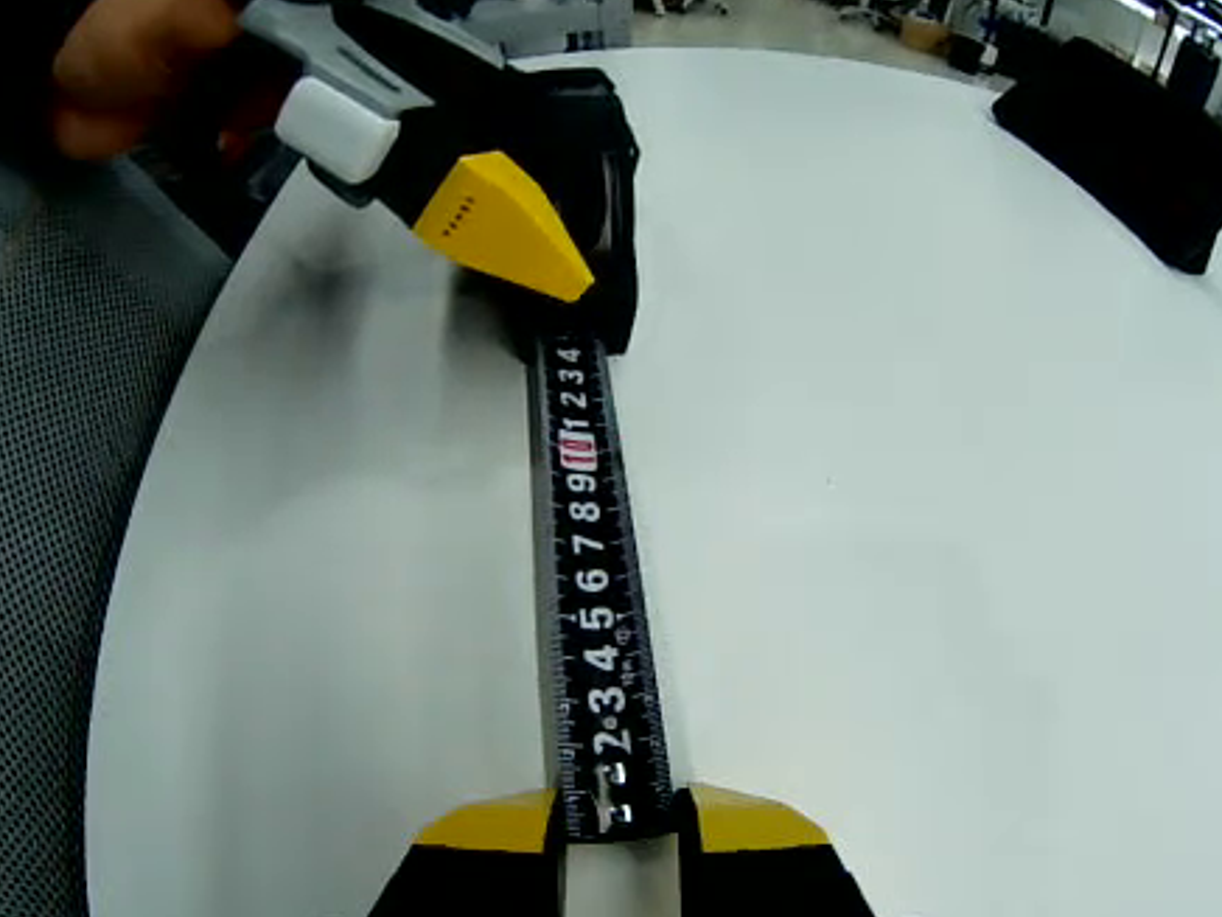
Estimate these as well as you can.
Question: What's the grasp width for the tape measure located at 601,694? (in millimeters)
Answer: Close to 24 mm.

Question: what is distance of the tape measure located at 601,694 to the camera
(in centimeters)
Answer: Roughly 12.4 cm from the viewpoint.

